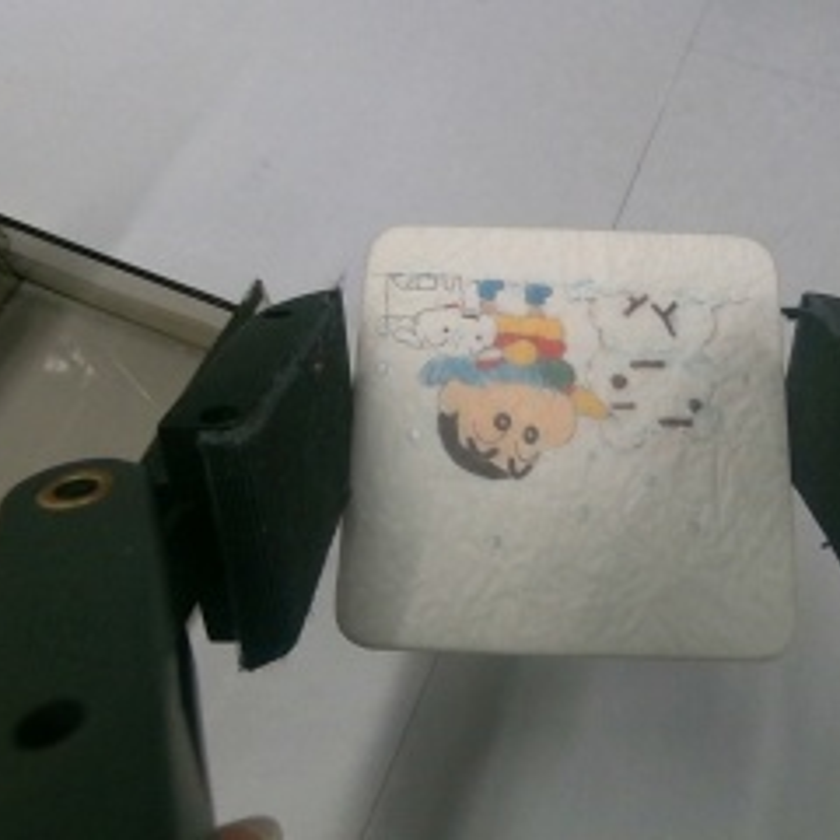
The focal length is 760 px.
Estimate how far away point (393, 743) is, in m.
0.14
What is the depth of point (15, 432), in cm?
15.8
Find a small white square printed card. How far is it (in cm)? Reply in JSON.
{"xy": [565, 526], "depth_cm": 8.8}
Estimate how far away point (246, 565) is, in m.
0.07
